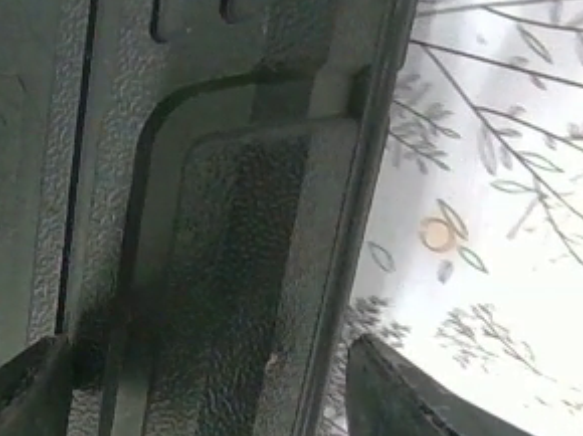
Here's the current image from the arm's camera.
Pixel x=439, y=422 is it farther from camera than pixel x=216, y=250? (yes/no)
no
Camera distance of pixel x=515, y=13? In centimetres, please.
17.2 cm
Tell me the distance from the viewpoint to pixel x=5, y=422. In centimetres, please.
9.9 cm
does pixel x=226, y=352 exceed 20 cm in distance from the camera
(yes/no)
no
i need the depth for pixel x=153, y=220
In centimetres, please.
13.3 cm
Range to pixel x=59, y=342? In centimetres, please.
13.8 cm
